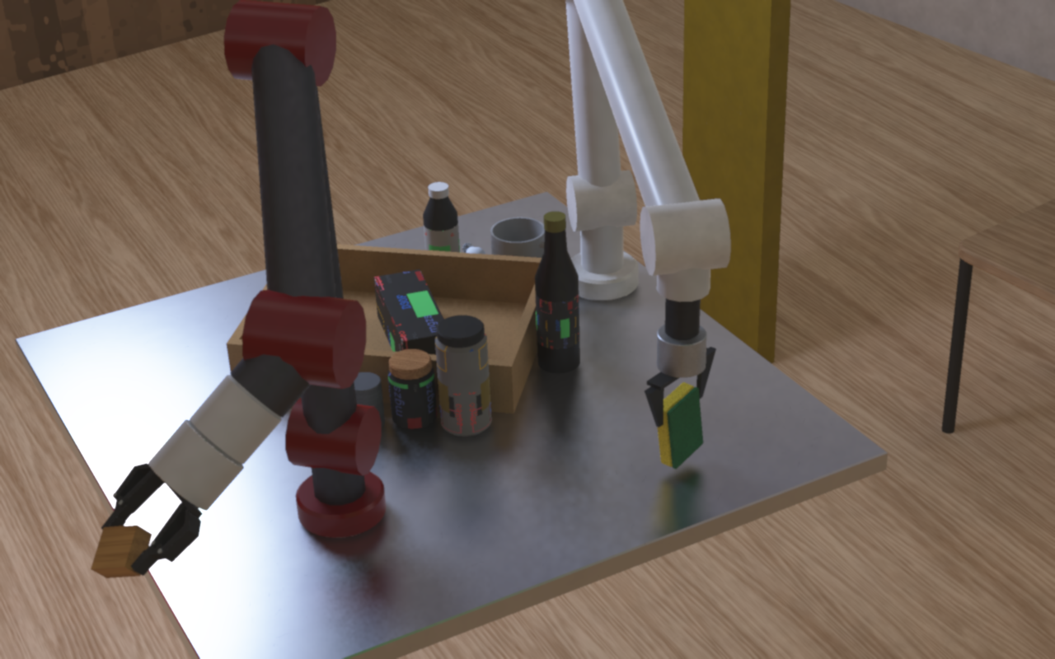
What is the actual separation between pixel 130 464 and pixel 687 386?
0.73 meters

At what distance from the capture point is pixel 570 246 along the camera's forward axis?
2719mm

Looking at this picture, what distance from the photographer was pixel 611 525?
2100 millimetres

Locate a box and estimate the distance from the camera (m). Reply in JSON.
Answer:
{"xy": [407, 311], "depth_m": 2.422}

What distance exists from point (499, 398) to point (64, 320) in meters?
2.31

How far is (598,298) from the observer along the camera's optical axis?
8.410 feet

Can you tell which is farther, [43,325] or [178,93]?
[178,93]

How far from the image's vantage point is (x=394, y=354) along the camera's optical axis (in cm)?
227.7

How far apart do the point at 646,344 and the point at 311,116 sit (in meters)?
0.86

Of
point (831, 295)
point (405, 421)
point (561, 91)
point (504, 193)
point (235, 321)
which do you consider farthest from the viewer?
point (561, 91)

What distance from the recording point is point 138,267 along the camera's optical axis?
4.55 meters

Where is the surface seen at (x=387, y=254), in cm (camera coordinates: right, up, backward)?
(-20.9, 11.3, -256.9)

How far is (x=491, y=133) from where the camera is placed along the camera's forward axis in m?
5.21

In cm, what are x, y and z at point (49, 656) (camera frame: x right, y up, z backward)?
(-90.2, -61.6, -324.3)

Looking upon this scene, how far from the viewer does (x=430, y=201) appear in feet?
8.46

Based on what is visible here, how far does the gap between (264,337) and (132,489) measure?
199 millimetres

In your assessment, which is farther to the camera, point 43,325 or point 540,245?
point 43,325

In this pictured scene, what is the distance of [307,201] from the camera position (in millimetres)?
1664
